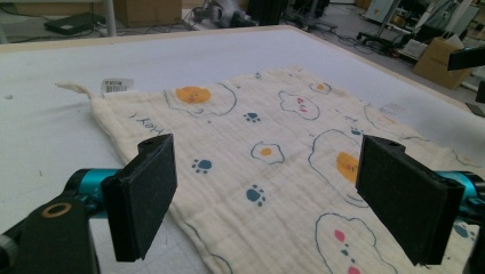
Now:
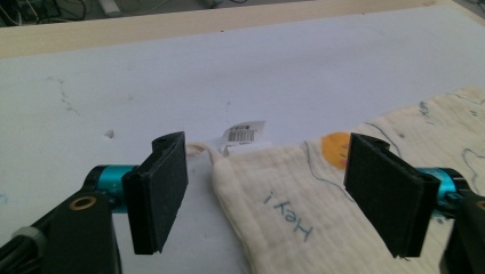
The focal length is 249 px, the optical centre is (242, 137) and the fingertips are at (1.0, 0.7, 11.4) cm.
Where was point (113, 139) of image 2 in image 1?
[12, 100]
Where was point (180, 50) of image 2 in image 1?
[74, 53]
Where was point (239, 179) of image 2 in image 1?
[111, 107]
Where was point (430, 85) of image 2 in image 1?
[265, 64]
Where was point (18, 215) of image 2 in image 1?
out of view
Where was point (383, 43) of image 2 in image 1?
[238, 47]
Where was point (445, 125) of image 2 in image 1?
[271, 82]
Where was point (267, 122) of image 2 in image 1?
[135, 80]
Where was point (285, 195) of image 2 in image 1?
[146, 115]
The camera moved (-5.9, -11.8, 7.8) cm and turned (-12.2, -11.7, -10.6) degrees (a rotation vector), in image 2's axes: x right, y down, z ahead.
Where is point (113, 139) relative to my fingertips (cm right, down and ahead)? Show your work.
In image 1: (12, 100)
Lens distortion: small
Corrected for the turn = (12, 100) rotated by (12.2, 11.7, 10.6) degrees = (95, 18)
Shift in y = 18 - 139 = -121 px
Pixels from centre = 18 - 137 = -119 px
Depth = (focal length × move down - pixels from centre × move ahead) / shift = (249 × (-11.8) - (-119) × 7.8) / (-121) = (-2938.2 - (-928.2)) / (-121) = -2010 / (-121) = 16.6 cm
Right of the camera = (x - centre x) × depth / focal length = (113 - 242) × 16.6 / 249 = -8.6 cm
Down from the camera = (y - centre y) × depth / focal length = (139 - 137) × 16.6 / 249 = 0.1 cm
Offset = (right, down, depth) - fingertips = (-8.6, 0.1, 16.6) - (1.0, 0.7, 11.4) = (-9.6, -0.6, 5.2) cm
Between the fingers? no
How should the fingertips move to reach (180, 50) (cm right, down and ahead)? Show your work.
In image 1: (74, 53)
Lens distortion: small
Corrected for the turn = (74, 53) rotated by (12.2, 11.7, 10.6) degrees = (149, -25)
Shift in y = -25 - 50 = -75 px
Pixels from centre = -25 - 137 = -162 px
Depth = (focal length × move down - pixels from centre × move ahead) / shift = (249 × (-11.8) - (-162) × 7.8) / (-75) = (-2938.2 - (-1263.6)) / (-75) = -1674.6 / (-75) = 22.3 cm
Right of the camera = (x - centre x) × depth / focal length = (180 - 242) × 22.3 / 249 = -5.6 cm
Down from the camera = (y - centre y) × depth / focal length = (50 - 137) × 22.3 / 249 = -7.8 cm
Offset = (right, down, depth) - fingertips = (-5.6, -7.8, 22.3) - (1.0, 0.7, 11.4) = (-6.6, -8.5, 10.9) cm
Between the fingers? no
